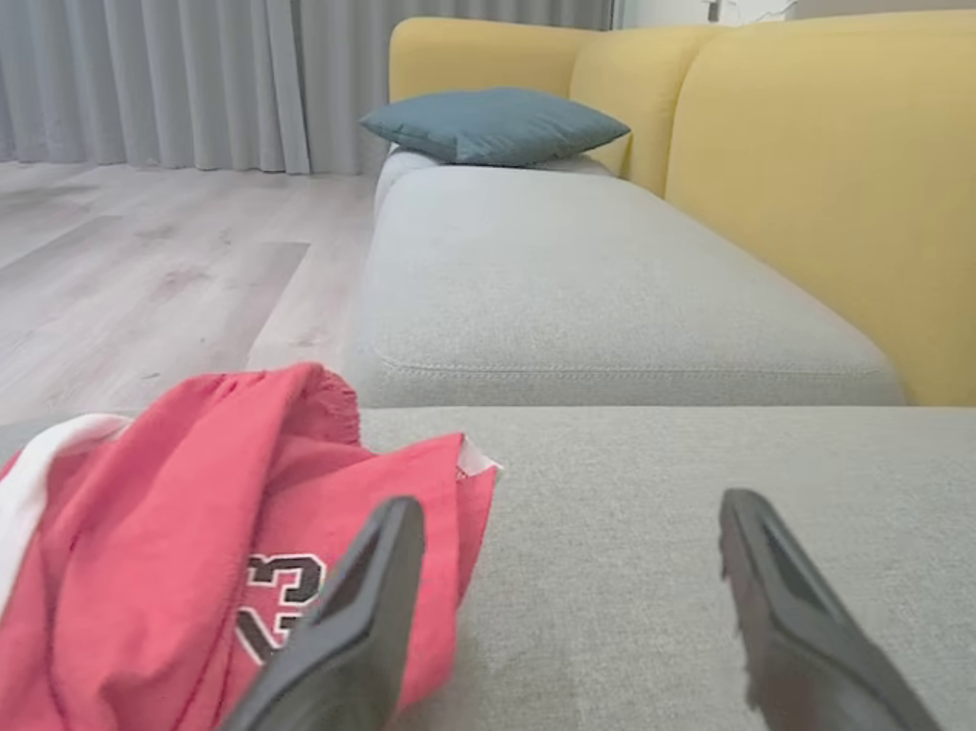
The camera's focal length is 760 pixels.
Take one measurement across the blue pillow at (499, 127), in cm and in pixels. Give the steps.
True size: about 64.8 cm
Endpoints: (362, 121), (628, 133)
Apparent size = sqrt((628 - 362)^2 + (133 - 121)^2) = 266 px
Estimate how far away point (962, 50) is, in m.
0.77
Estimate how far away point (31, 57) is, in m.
3.09
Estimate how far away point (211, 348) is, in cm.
150.6
